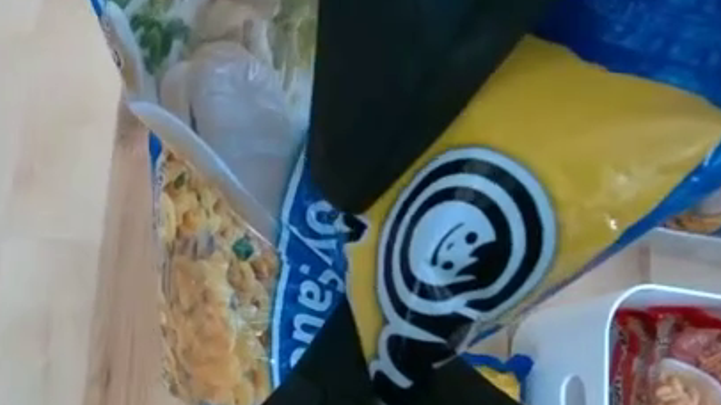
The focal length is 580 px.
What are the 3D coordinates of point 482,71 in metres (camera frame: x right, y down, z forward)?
(0.015, -0.016, 0.073)

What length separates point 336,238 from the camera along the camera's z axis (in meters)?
0.10

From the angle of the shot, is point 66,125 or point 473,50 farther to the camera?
point 66,125

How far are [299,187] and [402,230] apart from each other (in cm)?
2.6

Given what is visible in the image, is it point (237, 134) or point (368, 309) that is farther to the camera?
point (237, 134)

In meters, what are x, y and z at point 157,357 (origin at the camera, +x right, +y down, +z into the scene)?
(-0.096, 0.073, 0.260)

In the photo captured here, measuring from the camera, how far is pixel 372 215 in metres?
0.08

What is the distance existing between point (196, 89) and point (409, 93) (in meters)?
0.04

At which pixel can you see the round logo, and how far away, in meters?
[457,240], 0.075 meters

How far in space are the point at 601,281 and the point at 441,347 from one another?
0.30 metres

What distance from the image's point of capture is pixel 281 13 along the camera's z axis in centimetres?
9.4

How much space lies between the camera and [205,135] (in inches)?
4.06

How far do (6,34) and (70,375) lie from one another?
0.554ft

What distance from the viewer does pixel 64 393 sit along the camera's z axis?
0.24 meters

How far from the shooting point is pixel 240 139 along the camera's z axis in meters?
0.10

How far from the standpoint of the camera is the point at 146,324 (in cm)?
26.2

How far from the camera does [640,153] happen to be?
0.07 m

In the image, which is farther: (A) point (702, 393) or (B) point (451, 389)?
(A) point (702, 393)
